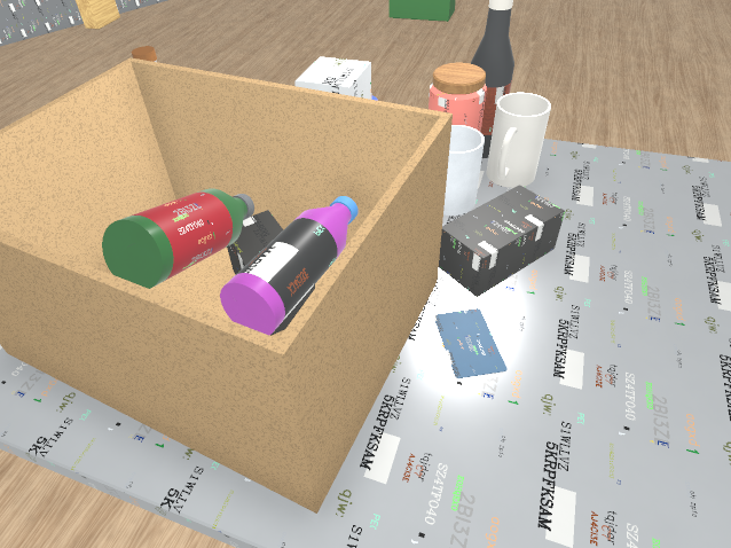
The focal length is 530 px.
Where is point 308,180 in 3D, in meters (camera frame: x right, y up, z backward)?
(-0.066, 0.109, -0.614)

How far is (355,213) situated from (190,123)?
23.9cm

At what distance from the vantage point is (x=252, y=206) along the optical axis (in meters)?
0.61

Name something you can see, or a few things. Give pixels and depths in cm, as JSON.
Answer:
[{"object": "card", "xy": [469, 343], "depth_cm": 57.8}, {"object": "box", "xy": [498, 239], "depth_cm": 60.5}, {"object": "mug", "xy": [517, 139], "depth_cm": 72.2}, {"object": "bottle", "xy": [288, 267], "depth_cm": 47.2}]

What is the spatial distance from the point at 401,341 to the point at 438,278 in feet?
0.40

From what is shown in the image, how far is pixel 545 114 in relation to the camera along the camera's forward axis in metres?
0.70

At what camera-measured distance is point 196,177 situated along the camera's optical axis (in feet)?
2.29

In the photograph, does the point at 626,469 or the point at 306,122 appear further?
the point at 306,122

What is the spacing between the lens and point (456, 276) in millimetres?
640

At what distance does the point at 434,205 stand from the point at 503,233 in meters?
0.12

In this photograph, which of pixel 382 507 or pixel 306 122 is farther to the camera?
pixel 306 122

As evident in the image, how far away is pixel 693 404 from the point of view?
524mm

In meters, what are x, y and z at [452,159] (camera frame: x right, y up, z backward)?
(0.109, 0.144, -0.673)

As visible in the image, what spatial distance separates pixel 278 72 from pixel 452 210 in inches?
88.55

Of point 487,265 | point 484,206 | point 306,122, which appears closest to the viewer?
point 306,122

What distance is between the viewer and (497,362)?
0.56 meters

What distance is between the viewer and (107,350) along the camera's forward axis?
0.42 m

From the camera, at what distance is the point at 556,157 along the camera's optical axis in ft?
2.72
